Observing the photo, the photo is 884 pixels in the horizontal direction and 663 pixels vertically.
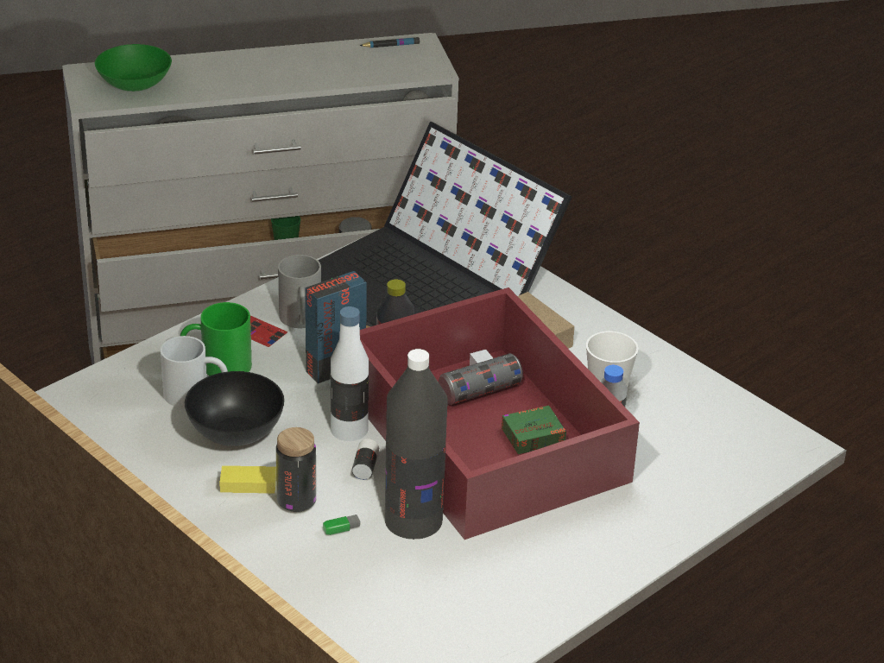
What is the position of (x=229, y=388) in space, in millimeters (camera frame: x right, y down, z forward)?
(-343, 93, 3120)

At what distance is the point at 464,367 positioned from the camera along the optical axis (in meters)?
3.158

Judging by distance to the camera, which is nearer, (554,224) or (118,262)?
(554,224)

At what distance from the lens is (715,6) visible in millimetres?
6234

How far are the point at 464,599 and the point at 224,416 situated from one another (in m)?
0.555

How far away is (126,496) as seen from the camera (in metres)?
2.691

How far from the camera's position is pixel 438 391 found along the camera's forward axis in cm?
277.2

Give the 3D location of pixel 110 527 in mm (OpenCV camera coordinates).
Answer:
(-475, 280, 2771)

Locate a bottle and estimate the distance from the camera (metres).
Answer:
(415, 451), 2.793 metres

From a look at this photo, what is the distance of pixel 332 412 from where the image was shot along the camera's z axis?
3.059m

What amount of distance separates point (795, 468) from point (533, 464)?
45.7 centimetres

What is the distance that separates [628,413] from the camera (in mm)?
2961

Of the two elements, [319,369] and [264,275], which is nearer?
[319,369]

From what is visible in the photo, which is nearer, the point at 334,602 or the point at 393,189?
the point at 334,602

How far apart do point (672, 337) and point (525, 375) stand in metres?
1.627

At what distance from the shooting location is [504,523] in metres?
2.920

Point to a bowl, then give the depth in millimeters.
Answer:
[234, 407], 3119 millimeters

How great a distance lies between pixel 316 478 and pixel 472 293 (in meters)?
0.602

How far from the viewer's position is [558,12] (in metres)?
6.106
